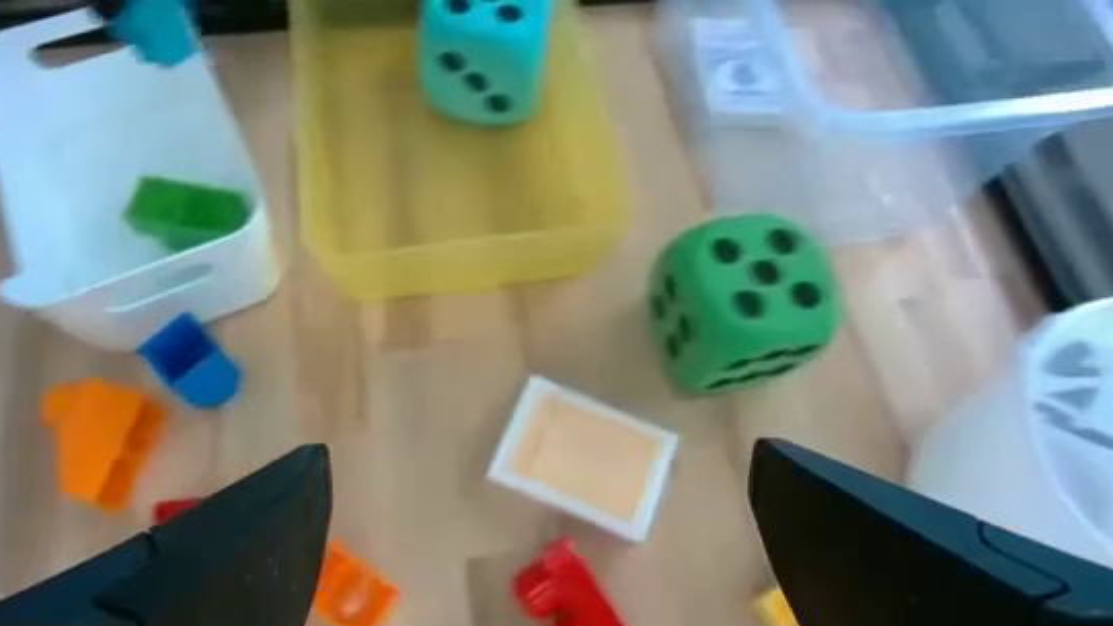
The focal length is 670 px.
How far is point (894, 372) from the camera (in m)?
0.420
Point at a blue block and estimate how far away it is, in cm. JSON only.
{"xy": [183, 356], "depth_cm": 35.9}
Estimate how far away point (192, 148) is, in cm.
45.9
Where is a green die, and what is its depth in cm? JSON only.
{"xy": [740, 280], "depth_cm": 34.8}
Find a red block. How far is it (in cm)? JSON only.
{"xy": [559, 594], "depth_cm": 33.5}
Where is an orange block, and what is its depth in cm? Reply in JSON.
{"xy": [107, 419], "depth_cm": 35.7}
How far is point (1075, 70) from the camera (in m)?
0.364
